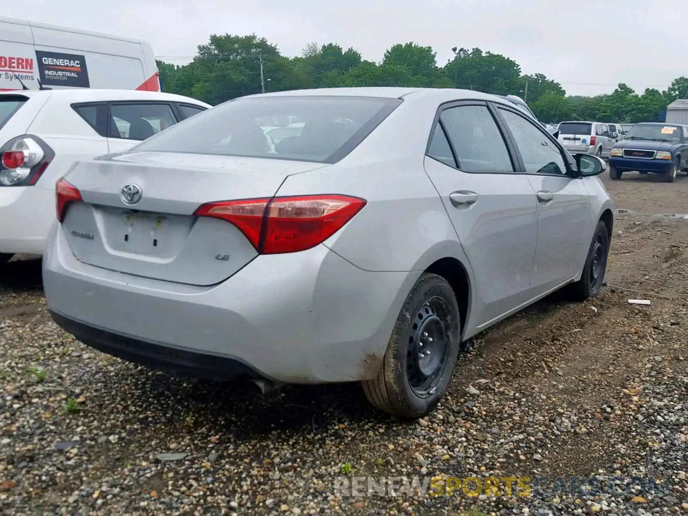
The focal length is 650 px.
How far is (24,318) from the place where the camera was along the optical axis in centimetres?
444

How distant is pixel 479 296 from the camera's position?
3.39 m

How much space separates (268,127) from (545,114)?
74.8 m

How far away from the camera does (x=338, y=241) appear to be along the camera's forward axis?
2.47 m

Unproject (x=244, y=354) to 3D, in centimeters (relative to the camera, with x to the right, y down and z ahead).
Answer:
(-37, 36, 244)

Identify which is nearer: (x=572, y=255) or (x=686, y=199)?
(x=572, y=255)

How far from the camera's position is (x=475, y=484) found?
2.61 metres

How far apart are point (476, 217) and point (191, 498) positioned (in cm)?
186

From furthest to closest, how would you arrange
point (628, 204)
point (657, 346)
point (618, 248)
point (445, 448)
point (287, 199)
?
point (628, 204) → point (618, 248) → point (657, 346) → point (445, 448) → point (287, 199)

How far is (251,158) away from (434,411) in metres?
1.52

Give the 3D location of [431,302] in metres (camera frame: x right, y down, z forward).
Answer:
(0.41, 0.21, 3.03)

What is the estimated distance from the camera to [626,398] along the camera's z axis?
344 centimetres

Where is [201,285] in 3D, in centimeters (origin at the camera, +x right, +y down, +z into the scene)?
(-54, 11, 247)

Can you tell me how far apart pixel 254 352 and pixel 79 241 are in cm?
103

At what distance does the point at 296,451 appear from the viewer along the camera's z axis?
2.80 meters

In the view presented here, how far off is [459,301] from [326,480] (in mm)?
1215

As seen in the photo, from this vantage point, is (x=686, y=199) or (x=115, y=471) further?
(x=686, y=199)

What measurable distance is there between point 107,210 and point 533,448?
7.01ft

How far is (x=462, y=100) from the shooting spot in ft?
12.0

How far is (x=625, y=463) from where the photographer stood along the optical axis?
110 inches

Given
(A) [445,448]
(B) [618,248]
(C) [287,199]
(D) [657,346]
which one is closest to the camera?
(C) [287,199]

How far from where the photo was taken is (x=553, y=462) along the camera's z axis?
280 cm

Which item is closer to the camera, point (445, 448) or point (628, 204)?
point (445, 448)
